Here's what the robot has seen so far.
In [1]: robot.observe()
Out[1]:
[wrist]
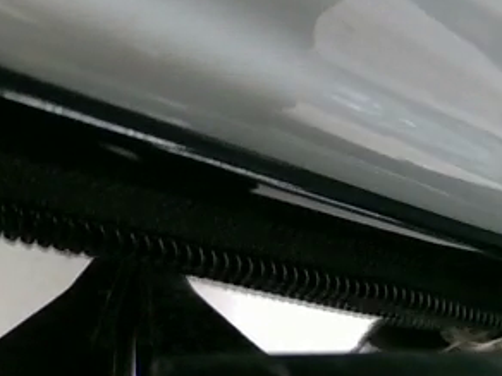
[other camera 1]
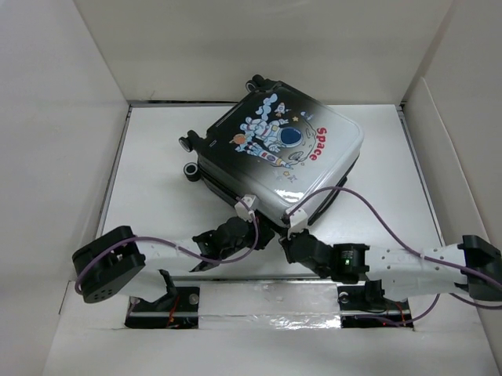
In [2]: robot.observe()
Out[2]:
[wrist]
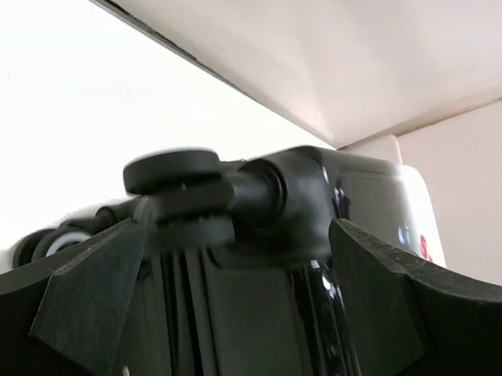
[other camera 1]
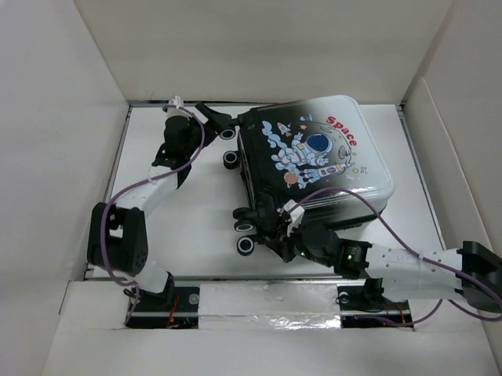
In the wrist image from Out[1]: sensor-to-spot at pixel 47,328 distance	0.09 m.
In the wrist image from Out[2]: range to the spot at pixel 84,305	0.10 m.
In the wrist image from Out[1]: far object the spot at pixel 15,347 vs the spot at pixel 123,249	The spot at pixel 123,249.
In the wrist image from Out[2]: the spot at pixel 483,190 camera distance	0.70 m.
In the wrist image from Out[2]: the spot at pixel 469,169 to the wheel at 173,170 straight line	0.76 m.
